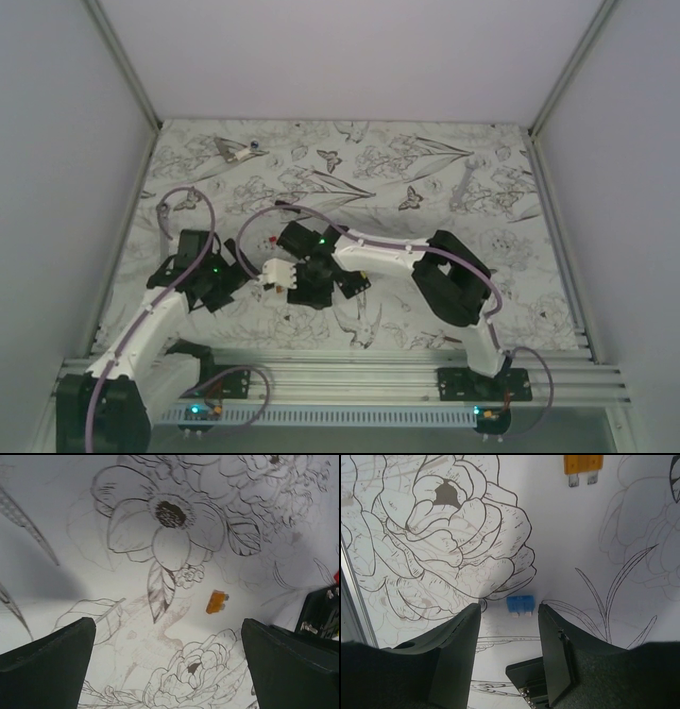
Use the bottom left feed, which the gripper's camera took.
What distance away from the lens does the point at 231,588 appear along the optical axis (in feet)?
0.725

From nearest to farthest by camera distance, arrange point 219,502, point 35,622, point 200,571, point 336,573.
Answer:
1. point 35,622
2. point 219,502
3. point 200,571
4. point 336,573

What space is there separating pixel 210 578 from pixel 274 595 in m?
0.091

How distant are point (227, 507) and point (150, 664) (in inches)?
5.58

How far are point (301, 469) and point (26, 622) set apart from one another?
0.221 meters

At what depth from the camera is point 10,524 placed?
0.127m

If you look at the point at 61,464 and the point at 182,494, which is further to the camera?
the point at 182,494

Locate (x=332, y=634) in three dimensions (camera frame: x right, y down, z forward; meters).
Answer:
(0.202, 0.066, 0.312)

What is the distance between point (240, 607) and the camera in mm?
239

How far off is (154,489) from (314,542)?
0.575 feet

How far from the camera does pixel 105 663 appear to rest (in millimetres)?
195

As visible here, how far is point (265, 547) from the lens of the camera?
0.712 ft

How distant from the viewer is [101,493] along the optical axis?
0.140 m

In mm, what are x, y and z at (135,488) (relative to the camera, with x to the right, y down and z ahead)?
(-19, -53, 147)

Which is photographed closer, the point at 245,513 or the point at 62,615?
the point at 62,615

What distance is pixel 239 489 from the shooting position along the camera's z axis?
17.9 centimetres

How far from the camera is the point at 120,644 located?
7.63 inches

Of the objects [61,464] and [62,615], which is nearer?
[61,464]

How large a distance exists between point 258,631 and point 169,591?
84mm

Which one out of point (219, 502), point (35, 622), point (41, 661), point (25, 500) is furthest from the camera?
point (219, 502)

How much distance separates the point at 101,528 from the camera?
0.148m

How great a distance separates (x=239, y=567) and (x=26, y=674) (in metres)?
0.176

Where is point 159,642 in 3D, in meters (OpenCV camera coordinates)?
(-0.008, 0.051, 0.212)
